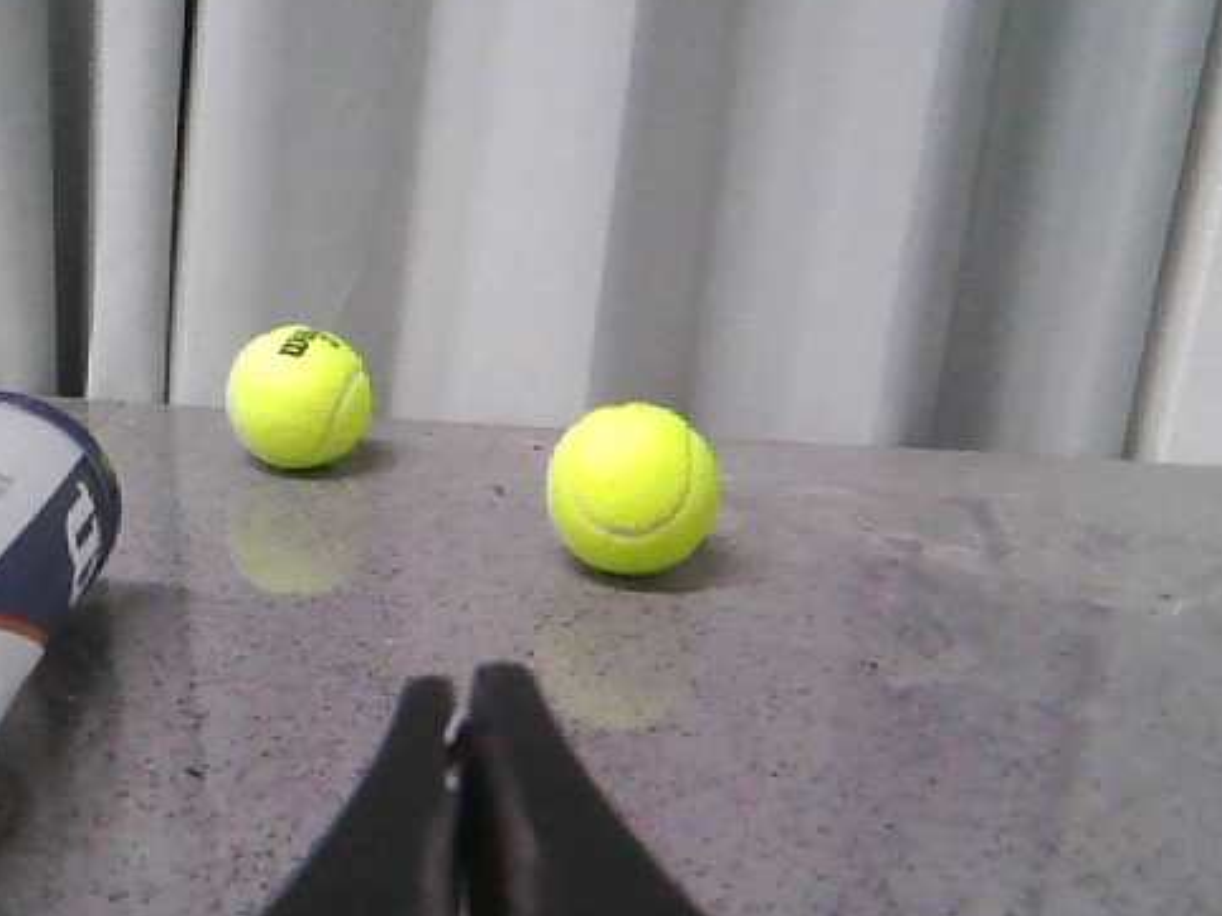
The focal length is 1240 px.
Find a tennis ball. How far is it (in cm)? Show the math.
Position in the image: (633, 479)
Endpoints: (547, 488), (719, 488)
Apparent size = 719 - 547 = 172 px
Physical size ≈ 6.6 cm
Distance = focal length × physical size / apparent size = 1240 × 6.6 / 172 = 47.6 cm
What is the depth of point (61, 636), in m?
0.41
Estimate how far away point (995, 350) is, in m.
0.71
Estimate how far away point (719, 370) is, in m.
0.70
